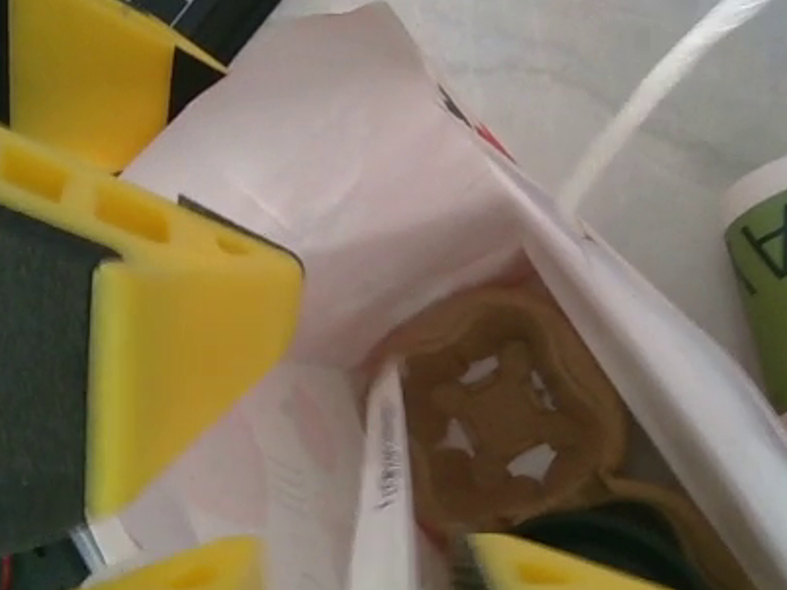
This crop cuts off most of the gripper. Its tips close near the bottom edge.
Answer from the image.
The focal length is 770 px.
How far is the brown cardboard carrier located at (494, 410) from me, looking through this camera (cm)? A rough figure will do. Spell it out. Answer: thirty-nine centimetres
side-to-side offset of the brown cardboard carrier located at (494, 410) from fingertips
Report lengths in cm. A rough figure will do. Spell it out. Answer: right: seven centimetres
